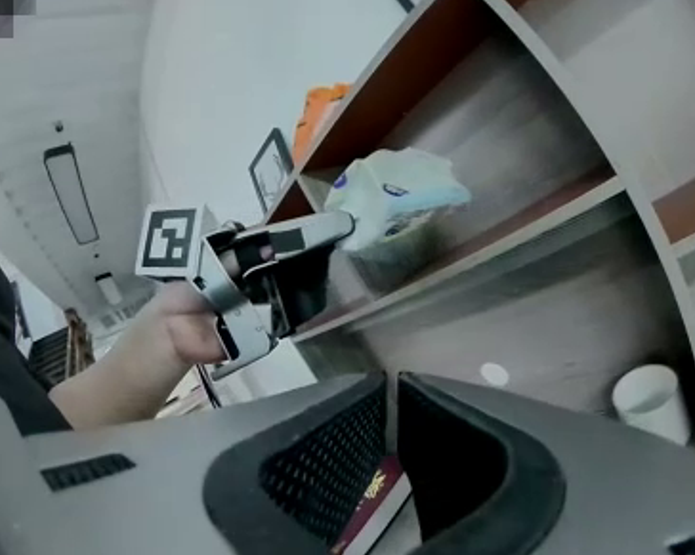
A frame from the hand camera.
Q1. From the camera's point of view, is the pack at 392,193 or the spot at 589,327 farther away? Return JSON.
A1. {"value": "spot at 589,327"}

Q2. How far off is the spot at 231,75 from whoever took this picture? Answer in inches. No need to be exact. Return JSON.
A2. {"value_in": 25}

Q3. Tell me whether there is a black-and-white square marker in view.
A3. Yes, there is a black-and-white square marker on a white cube.

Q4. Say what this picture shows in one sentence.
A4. A hand-held gripper with a marker cube on it holds a soft, pale plastic pack by a wooden shelf, seen from a camera above another gripper's dark jaws.

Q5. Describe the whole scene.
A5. The tilted view shows an indoor room with white walls, ceiling lights and a wooden shelving unit. On the left, a person's arm reaches in with a gripper device that is at a pale plastic pack on the shelf, while a white cup-like container stands at the right. In the foreground are the dark, textured jaws of the camera's own gripper, with a dark red item with gold markings visible between them.

